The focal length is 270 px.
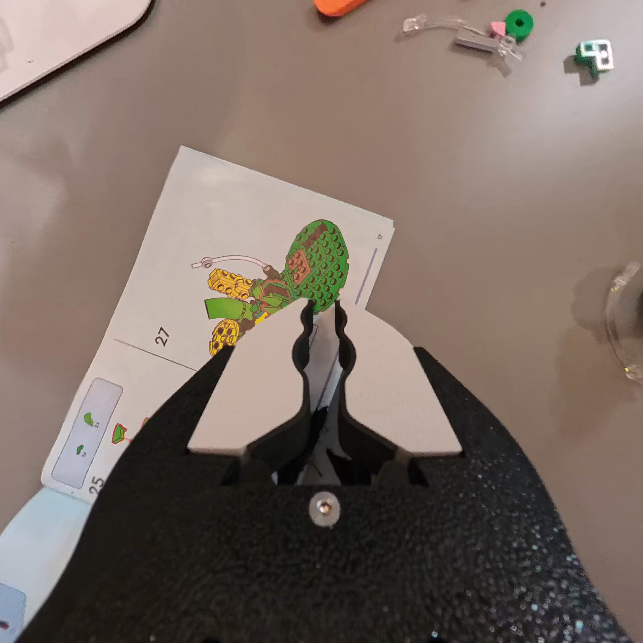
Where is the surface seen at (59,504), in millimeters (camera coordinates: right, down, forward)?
(-139, 97, 143)

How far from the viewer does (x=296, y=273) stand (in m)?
0.15

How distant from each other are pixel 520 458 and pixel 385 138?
0.529 feet

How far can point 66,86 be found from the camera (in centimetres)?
15.4

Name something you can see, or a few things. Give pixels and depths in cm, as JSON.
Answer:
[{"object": "pale-blue paper instruction booklet", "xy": [243, 226], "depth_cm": 14.9}]

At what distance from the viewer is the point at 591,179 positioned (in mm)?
149

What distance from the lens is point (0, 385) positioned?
14.6 centimetres

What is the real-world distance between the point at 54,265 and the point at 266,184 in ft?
0.41

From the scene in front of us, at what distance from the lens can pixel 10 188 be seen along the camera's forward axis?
15.1 cm

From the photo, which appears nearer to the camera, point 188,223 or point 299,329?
point 299,329

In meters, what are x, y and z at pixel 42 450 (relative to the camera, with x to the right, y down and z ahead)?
(-0.150, 0.069, 0.145)

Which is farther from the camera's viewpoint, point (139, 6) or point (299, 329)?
point (139, 6)

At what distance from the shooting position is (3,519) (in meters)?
0.14

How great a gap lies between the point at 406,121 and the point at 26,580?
1.042 feet

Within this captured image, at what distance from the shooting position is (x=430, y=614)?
39 millimetres

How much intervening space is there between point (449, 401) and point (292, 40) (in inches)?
8.10

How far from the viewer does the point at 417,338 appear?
0.15 m

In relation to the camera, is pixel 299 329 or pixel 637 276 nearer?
pixel 299 329
